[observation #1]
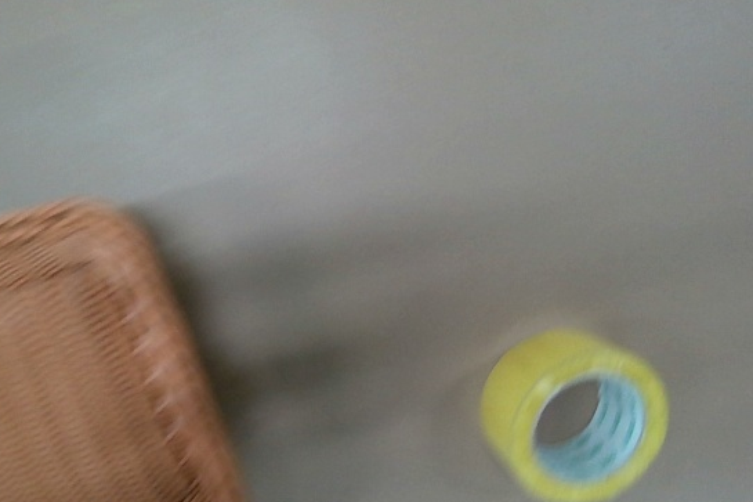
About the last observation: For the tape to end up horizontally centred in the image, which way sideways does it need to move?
Left.
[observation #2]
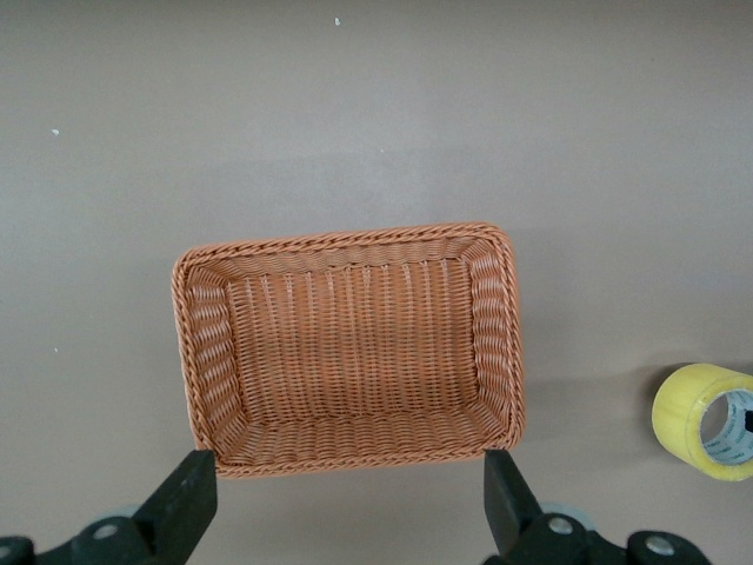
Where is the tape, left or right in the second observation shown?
Right.
